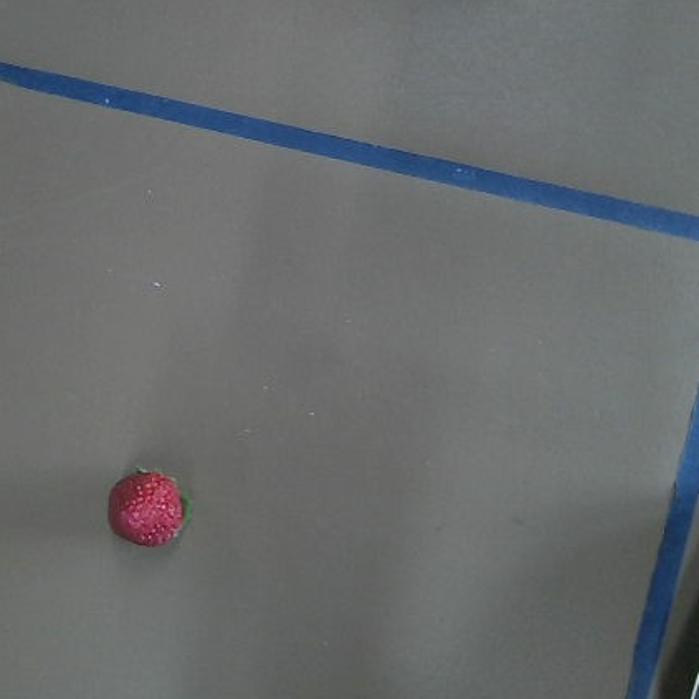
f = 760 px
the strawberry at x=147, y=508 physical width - 1.3 inches
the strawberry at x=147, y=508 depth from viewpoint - 12.3 inches
